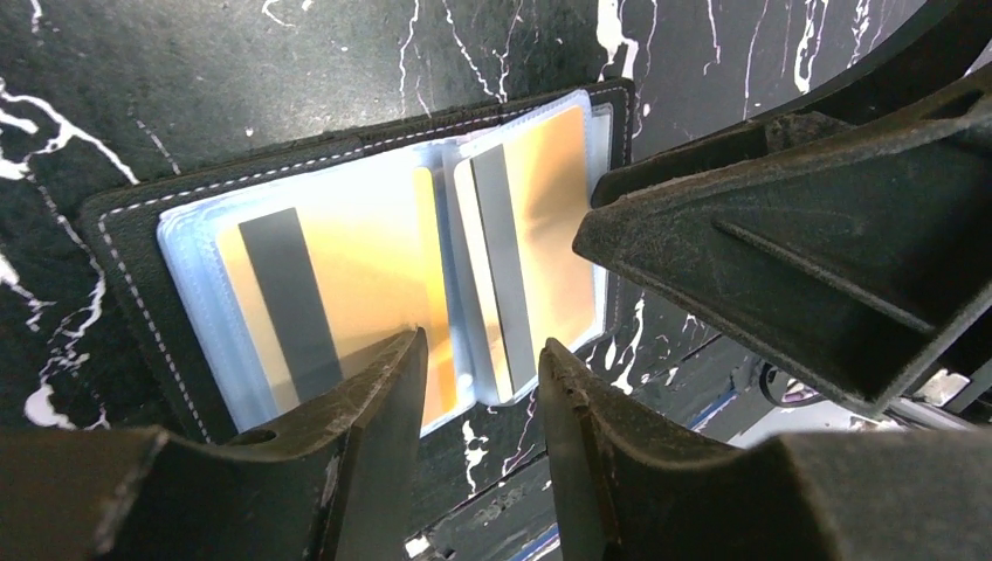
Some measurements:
Operator: Give me the fingertip distance to the card holder seen at x=122, y=210. A rough figure will do.
Robot: ~9 cm
